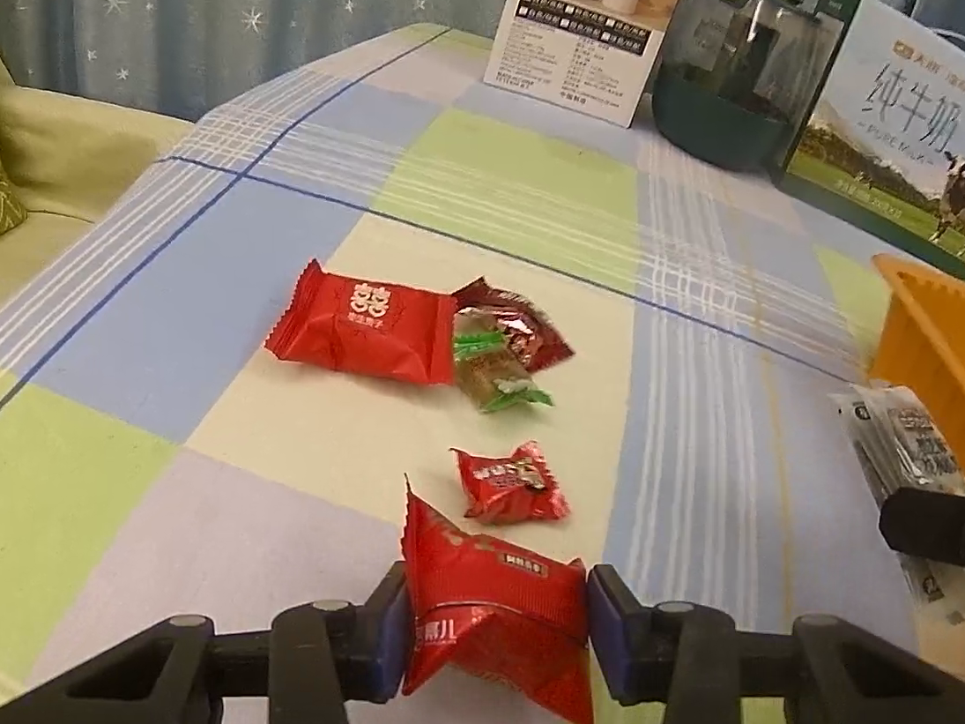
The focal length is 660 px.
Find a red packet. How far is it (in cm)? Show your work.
Pixel: (339, 323)
Opposite edges: (288, 307), (452, 340)
Size in the image = √((452 − 288)² + (340 − 307)²) = 167 px
Physical size ≈ 6.4 cm
Distance = focal length × physical size ÷ size in the image = 660 × 6.4 ÷ 167 = 25.3 cm
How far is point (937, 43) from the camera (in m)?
0.399
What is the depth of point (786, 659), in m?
0.089
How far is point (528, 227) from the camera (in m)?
0.352
